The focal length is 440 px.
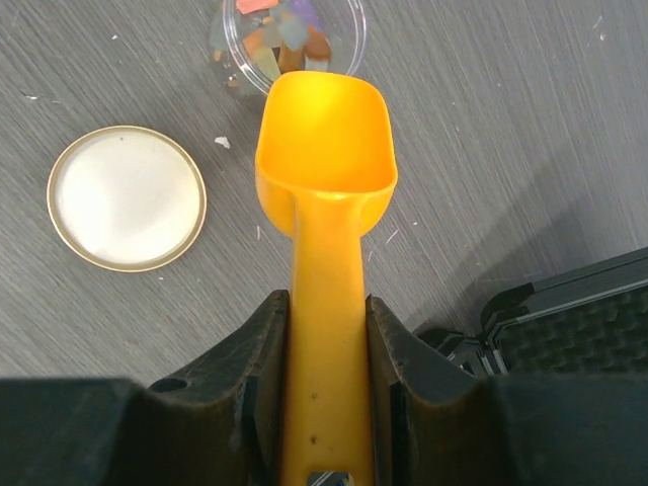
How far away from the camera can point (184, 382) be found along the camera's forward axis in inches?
2.84

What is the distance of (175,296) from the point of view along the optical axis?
288mm

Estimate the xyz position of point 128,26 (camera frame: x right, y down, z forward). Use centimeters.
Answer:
(-11.4, -12.6, 25.7)

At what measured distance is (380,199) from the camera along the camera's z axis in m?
0.170

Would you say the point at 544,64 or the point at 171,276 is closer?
the point at 171,276

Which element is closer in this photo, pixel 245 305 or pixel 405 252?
pixel 245 305

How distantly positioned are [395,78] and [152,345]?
0.265m

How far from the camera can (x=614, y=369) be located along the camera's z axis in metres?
0.363

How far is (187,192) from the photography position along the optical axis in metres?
0.280

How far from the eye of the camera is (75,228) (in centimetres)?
25.4

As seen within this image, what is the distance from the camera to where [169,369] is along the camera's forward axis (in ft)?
0.960

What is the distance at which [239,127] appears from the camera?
294 mm

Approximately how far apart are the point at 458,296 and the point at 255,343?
33.9 cm

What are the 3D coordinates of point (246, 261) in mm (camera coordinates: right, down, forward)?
(-54, 13, 307)

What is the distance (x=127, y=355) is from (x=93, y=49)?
18.4 cm

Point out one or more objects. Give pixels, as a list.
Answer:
- small clear jar [292, 35]
- orange scoop [325, 132]

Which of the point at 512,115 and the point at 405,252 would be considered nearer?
the point at 405,252

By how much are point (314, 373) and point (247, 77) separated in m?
0.231
